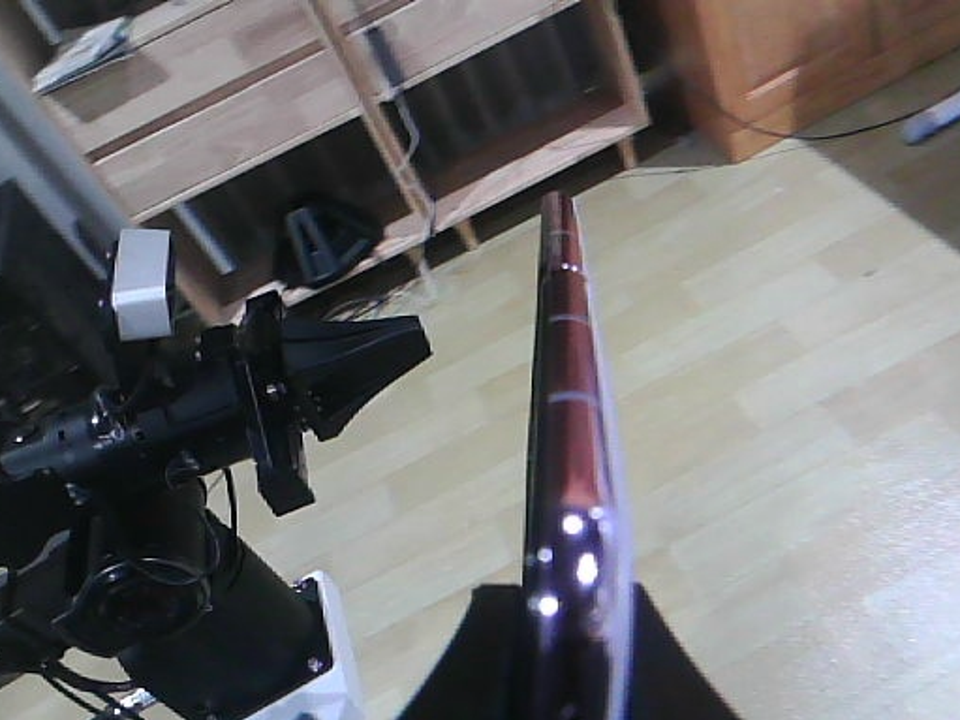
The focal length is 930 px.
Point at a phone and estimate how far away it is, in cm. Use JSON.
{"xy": [570, 412], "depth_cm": 11.2}
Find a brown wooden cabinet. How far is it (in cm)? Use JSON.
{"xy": [801, 57], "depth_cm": 209.5}
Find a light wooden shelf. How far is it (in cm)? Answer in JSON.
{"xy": [333, 113], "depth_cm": 205.1}
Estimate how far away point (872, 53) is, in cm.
213.7
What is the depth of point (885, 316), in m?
1.693
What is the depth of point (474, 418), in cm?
192.0
